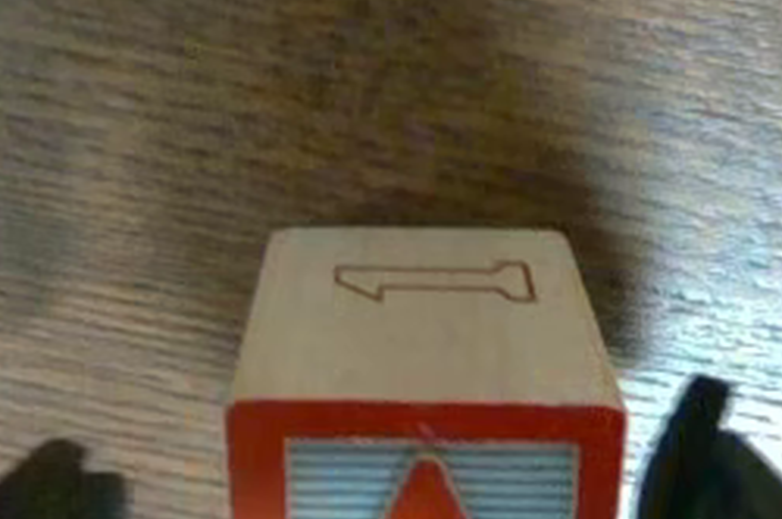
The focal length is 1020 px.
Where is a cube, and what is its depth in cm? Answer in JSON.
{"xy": [430, 417], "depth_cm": 7.6}
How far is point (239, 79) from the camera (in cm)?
10.0
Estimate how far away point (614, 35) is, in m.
0.096
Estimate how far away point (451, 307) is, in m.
0.088
